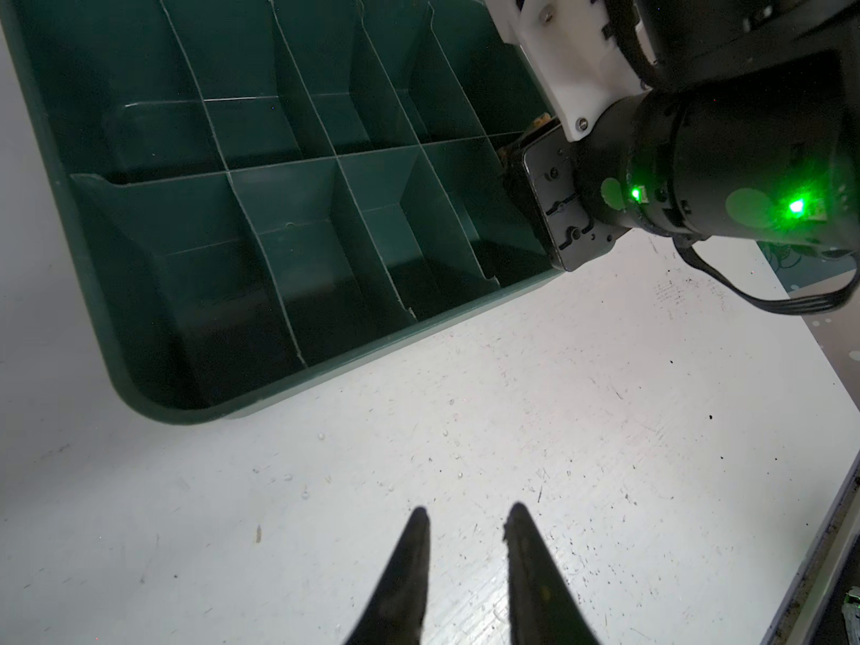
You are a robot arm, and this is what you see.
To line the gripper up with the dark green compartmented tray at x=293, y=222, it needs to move one hundred twenty-two millimetres left.
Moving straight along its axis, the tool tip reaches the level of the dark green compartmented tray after two hundred millimetres.
